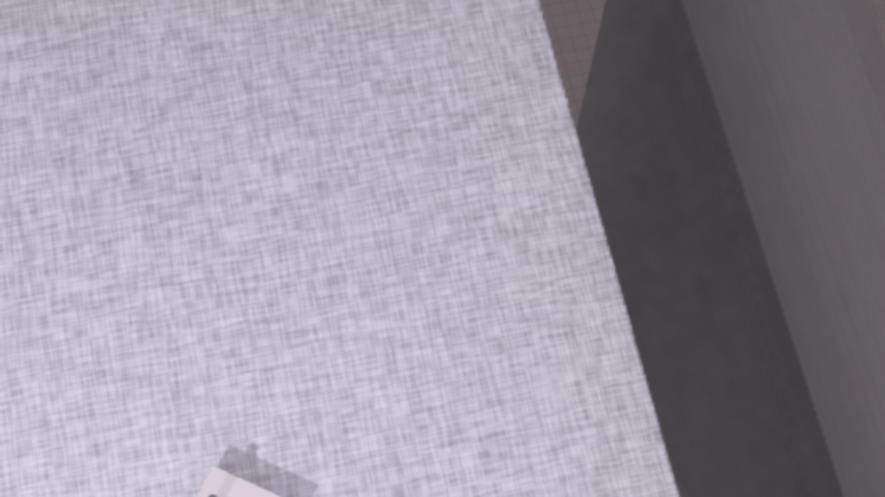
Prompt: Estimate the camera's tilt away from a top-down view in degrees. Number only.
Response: 23

